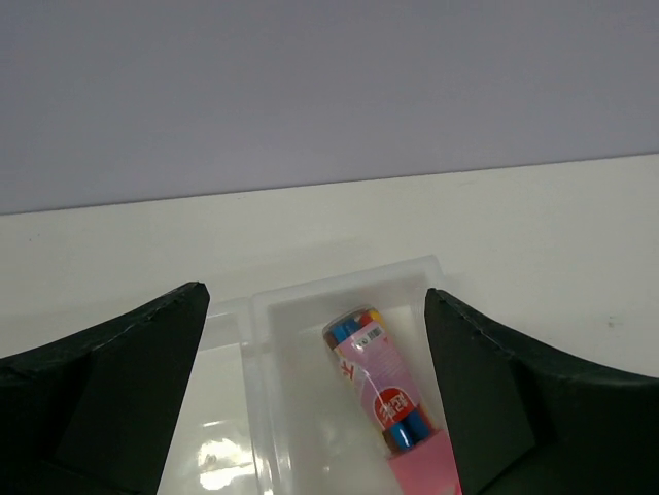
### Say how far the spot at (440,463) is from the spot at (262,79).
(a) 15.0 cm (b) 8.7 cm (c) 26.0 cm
c

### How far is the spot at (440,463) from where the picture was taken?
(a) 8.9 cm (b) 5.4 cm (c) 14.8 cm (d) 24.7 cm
d

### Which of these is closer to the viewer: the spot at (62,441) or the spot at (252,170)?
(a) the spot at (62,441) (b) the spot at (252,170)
a

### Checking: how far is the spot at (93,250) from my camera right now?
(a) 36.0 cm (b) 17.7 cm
a

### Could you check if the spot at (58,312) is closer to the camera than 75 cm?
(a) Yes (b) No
a

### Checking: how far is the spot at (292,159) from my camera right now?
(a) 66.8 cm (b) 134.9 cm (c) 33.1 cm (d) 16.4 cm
c

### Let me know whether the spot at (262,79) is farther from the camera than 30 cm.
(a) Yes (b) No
b

